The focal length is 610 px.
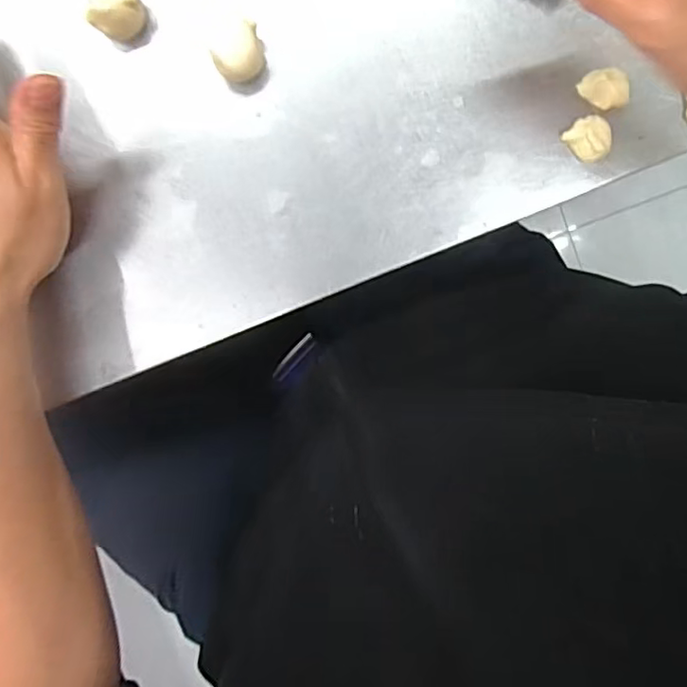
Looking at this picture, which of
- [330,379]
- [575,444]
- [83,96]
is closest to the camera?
[575,444]

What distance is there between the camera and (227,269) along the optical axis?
0.384 m

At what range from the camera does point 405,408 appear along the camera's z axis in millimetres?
342

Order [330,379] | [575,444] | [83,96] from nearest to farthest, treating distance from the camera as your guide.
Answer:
[575,444] → [83,96] → [330,379]

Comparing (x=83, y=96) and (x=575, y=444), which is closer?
(x=575, y=444)

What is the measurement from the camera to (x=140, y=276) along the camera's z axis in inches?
15.14

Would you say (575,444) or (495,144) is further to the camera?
(495,144)

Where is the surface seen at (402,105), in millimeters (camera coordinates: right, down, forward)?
(38, -151, 363)

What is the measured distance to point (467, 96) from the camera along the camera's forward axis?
0.362 metres

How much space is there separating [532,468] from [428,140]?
0.203 metres

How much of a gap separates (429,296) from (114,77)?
0.261 metres

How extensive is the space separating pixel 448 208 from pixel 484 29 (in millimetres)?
116

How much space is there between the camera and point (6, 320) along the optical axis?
32.8 centimetres

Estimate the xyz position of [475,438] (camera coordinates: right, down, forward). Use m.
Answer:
(0.073, 0.049, 0.335)

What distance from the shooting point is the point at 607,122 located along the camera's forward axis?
0.358 metres

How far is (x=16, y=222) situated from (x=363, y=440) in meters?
0.210

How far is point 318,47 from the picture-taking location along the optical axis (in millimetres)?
364

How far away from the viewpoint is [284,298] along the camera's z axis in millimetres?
386

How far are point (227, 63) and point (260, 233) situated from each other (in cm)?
10.3

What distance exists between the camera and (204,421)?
0.498 meters

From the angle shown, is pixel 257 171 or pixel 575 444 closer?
pixel 575 444

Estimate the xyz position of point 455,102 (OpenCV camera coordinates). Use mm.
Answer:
(72, -154, 363)

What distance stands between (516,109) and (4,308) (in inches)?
12.42
